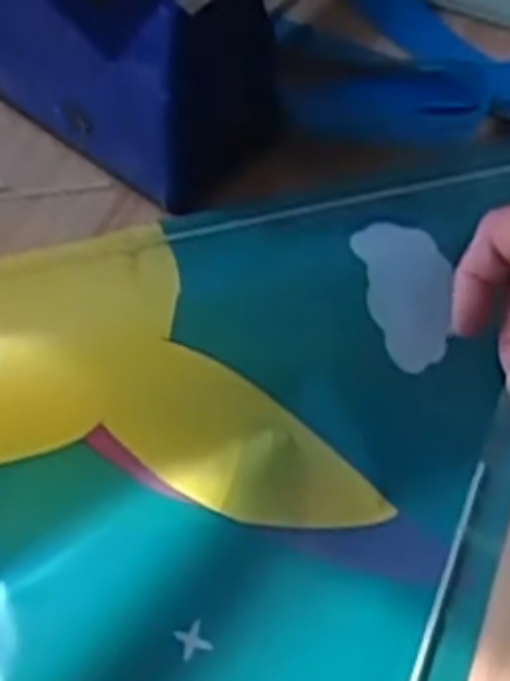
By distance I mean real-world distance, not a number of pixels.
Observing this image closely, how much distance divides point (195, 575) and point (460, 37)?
303 millimetres

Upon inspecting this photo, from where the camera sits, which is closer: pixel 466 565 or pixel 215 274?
pixel 466 565

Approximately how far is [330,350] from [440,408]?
46mm

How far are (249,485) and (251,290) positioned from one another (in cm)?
8.0

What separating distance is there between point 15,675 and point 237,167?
0.756ft

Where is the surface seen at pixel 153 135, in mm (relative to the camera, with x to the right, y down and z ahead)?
(-41, -82, 482)

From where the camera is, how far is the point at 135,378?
42.2 cm

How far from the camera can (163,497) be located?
0.418 m

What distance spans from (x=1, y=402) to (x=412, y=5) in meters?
0.306

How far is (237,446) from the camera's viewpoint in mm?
429

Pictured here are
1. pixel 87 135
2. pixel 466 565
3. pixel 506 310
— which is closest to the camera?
pixel 466 565

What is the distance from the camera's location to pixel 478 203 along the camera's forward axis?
51.9 centimetres

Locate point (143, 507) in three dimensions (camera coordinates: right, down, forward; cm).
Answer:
(-3.9, 5.8, 41.6)

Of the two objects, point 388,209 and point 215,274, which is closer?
point 215,274

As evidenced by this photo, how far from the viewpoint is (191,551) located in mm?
410

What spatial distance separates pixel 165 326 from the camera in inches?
17.18

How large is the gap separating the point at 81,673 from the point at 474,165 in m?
0.278

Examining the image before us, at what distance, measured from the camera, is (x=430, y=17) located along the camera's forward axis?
58.4 cm

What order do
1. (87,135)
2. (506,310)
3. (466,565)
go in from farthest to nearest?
(87,135) → (506,310) → (466,565)

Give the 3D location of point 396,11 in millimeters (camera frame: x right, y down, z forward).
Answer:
(68, -159, 590)

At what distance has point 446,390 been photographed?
447 mm

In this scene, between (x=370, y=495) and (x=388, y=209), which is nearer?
(x=370, y=495)

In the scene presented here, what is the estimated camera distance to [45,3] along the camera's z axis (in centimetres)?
48.1
